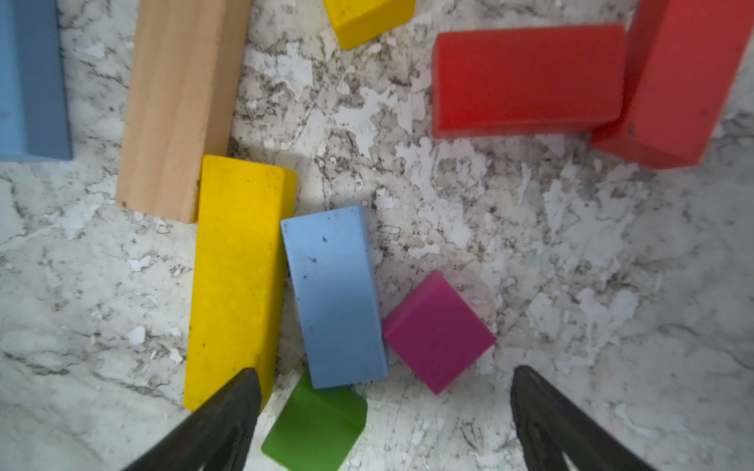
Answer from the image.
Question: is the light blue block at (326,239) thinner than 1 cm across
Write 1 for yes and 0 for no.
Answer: 0

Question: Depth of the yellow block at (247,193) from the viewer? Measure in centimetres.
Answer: Depth: 9.3 cm.

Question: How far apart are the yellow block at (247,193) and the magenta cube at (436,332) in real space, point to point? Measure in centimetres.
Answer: I'd say 8.1 cm.

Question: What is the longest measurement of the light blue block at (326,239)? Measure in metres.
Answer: That's around 0.060 m.

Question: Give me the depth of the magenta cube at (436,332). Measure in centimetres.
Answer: Close to 9.5 cm.

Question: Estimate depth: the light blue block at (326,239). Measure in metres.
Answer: Around 0.094 m.

